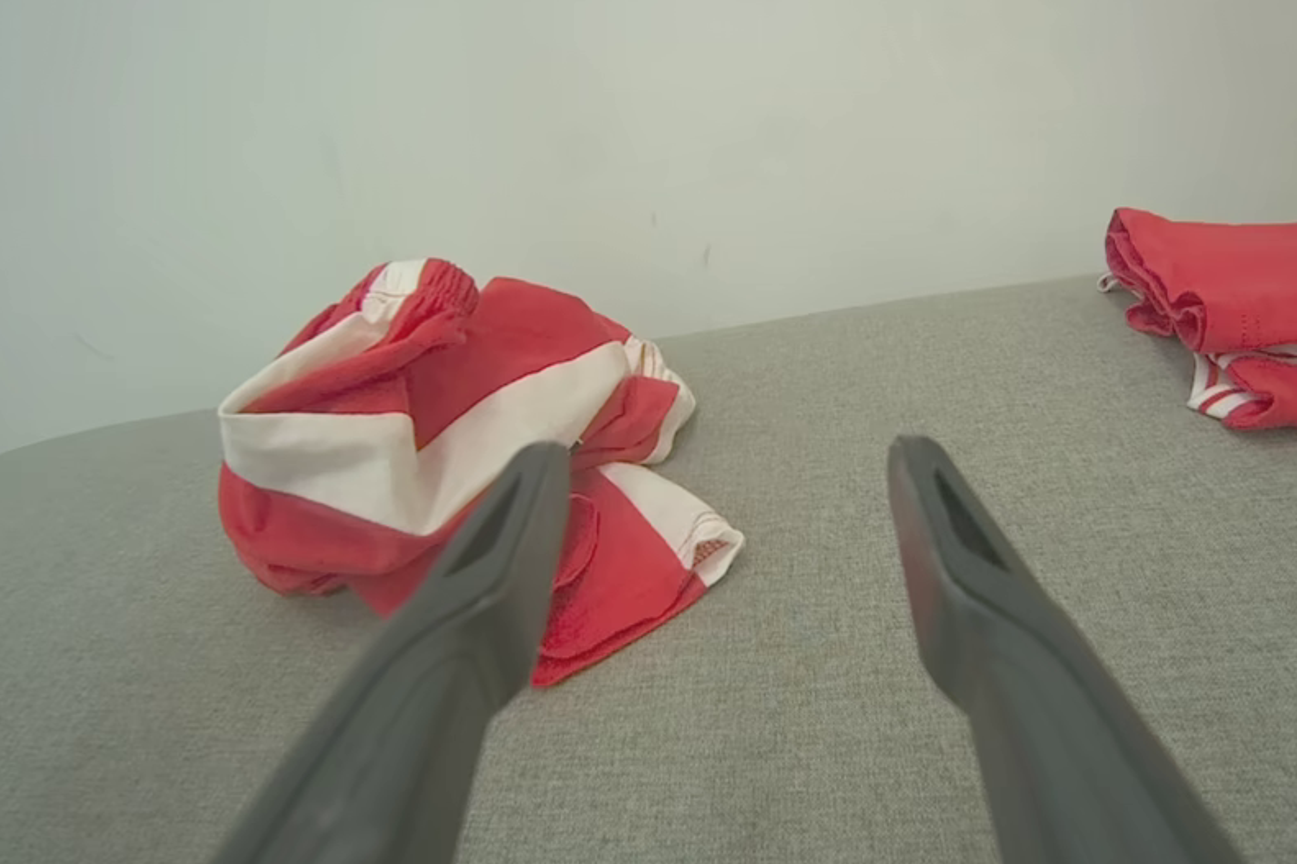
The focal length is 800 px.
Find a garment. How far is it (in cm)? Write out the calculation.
Position in the image: (438, 374)
Opposite edges: (248, 380), (735, 554)
Size in pixels = √((735 − 248)² + (554 − 380)²) = 517 px
True size ≈ 15.5 cm
Depth = focal length × true size / size in pixels = 800 × 15.5 / 517 = 24.0 cm
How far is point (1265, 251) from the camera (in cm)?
33.2
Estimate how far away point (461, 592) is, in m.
0.083
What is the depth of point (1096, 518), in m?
0.254
